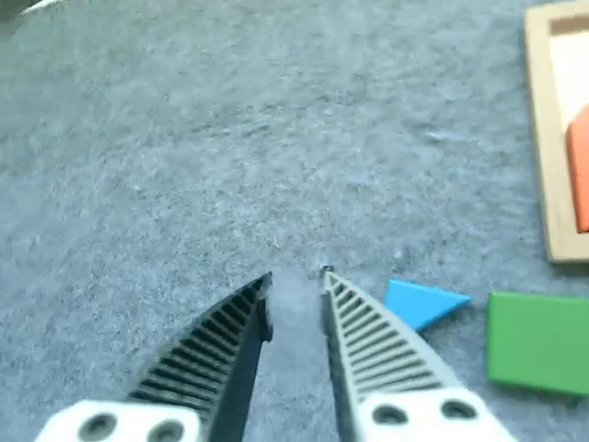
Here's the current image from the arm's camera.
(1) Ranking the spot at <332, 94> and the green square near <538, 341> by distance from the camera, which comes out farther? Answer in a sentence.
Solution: The spot at <332, 94> lies farther out.
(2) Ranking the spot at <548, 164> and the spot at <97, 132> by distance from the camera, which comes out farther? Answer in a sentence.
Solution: The spot at <97, 132> lies farther out.
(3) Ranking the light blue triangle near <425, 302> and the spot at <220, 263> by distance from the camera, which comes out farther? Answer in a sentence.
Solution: The spot at <220, 263> lies farther out.
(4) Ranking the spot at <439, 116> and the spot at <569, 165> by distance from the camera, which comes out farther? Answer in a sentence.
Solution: The spot at <439, 116> lies farther out.
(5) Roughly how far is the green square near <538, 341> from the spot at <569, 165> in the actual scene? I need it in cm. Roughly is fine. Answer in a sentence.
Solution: That's roughly 7 cm.
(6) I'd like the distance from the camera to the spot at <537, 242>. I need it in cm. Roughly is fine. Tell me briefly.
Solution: About 17 cm from the camera.
